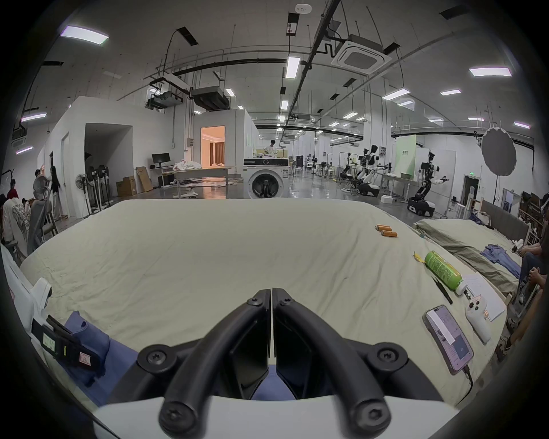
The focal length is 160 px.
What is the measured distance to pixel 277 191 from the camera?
82.36 inches

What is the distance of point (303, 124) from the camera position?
726.7 cm

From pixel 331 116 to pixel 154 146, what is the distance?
8.225m

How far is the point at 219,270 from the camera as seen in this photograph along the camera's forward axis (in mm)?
363

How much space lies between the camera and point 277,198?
1049mm

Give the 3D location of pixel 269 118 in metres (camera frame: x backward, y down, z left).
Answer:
(-7.453, -5.320, 0.295)

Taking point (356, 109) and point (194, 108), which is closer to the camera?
point (194, 108)

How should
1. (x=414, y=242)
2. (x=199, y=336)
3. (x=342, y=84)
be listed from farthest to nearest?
(x=342, y=84), (x=414, y=242), (x=199, y=336)

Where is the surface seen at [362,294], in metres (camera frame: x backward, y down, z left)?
(-0.290, 0.157, -0.185)

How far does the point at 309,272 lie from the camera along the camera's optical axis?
1.207 feet

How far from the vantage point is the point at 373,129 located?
527.5 cm

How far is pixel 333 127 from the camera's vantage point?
7097mm

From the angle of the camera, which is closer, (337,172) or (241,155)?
(241,155)

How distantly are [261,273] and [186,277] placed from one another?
17.7 centimetres

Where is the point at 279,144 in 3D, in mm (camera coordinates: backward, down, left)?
(-7398, -3692, -213)

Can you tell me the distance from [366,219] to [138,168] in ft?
20.081

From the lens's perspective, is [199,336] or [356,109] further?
[356,109]

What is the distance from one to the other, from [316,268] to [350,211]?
0.588 metres

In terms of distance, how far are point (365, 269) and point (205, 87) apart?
6568 millimetres

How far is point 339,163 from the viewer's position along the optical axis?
7129 mm

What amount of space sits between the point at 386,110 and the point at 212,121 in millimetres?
7522

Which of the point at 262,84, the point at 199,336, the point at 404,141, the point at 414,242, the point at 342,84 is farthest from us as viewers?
the point at 262,84

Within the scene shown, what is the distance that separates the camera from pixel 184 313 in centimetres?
23.7
